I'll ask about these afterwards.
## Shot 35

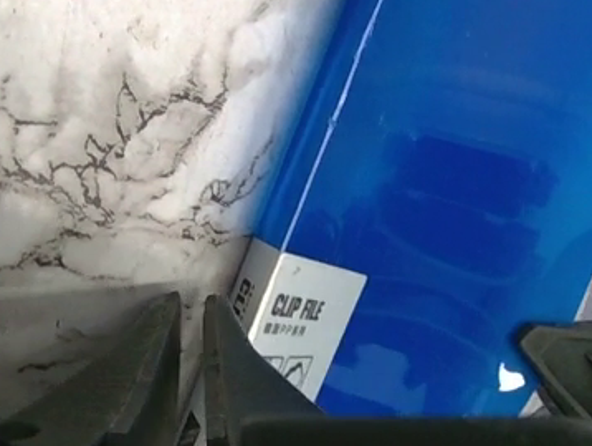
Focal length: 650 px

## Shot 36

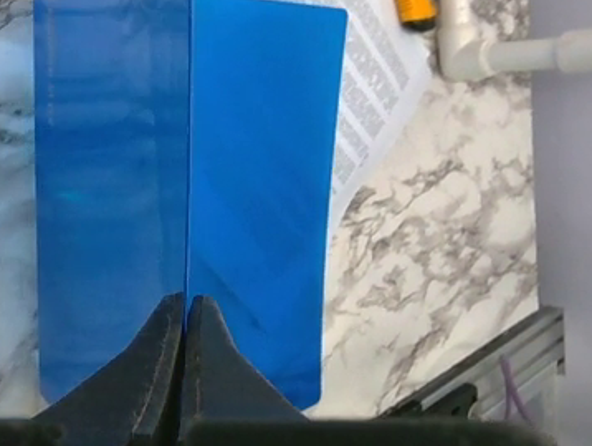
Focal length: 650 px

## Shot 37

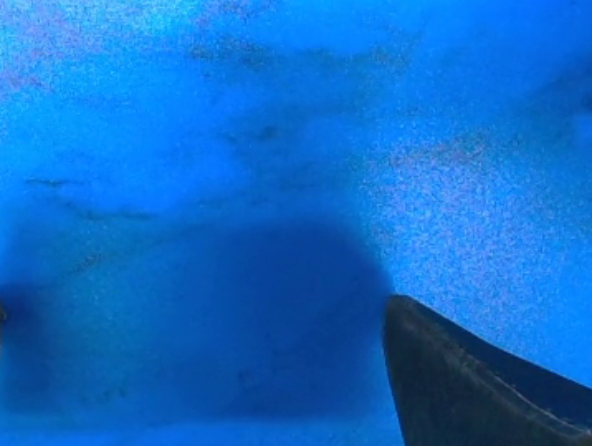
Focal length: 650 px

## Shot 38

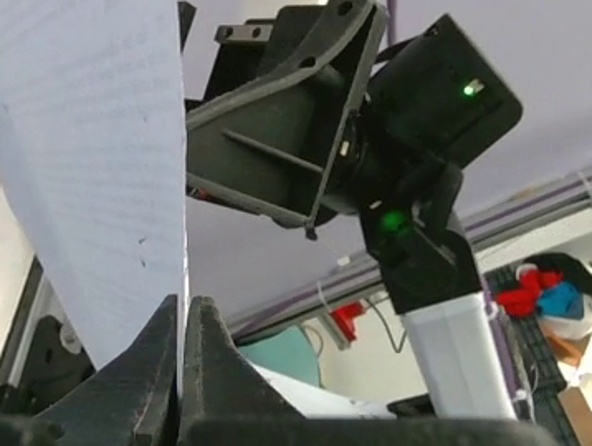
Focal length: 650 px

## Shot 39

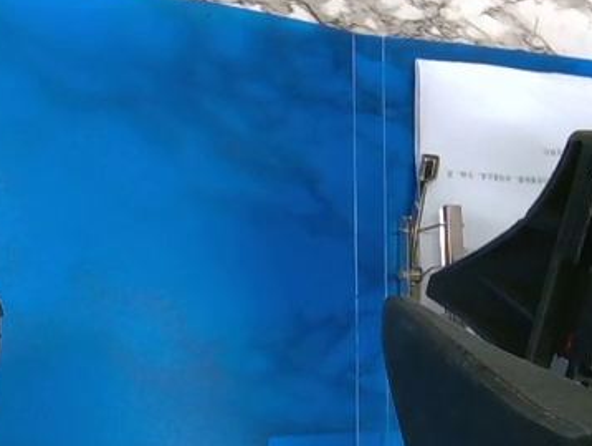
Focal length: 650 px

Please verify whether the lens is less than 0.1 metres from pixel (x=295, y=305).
no
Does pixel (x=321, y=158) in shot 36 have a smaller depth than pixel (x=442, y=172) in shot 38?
no
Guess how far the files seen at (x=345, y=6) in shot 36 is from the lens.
approximately 0.534 metres
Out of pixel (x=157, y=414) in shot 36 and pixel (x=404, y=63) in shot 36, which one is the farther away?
pixel (x=404, y=63) in shot 36
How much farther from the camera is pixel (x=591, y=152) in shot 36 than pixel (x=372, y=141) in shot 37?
0.641 metres
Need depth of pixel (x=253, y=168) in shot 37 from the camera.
approximately 0.144 metres
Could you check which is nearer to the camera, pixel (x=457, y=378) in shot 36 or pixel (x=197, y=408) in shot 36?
pixel (x=197, y=408) in shot 36
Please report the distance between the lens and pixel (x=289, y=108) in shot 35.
approximately 0.165 metres
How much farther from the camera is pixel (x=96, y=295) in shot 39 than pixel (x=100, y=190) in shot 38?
0.164 metres
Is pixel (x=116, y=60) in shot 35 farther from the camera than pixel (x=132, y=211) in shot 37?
no
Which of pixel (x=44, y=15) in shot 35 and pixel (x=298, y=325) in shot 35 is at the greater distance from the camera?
pixel (x=298, y=325) in shot 35
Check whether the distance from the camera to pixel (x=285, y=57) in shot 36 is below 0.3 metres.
no
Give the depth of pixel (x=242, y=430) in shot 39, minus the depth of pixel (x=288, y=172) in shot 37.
0.184 metres
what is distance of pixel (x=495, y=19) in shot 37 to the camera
approximately 0.143 metres
